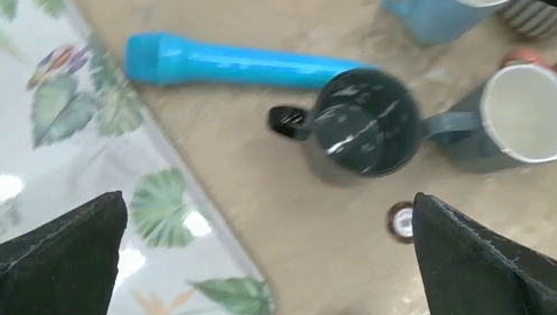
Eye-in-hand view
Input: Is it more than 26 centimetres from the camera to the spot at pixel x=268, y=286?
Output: yep
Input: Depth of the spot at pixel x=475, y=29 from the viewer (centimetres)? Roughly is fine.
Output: 51 centimetres
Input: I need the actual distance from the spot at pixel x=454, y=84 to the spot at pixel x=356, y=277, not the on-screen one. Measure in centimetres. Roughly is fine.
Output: 22 centimetres
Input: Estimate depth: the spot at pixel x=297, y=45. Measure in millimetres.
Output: 479 millimetres
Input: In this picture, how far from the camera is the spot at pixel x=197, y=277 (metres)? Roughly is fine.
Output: 0.43 metres
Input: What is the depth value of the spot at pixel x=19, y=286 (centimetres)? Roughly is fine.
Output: 9 centimetres
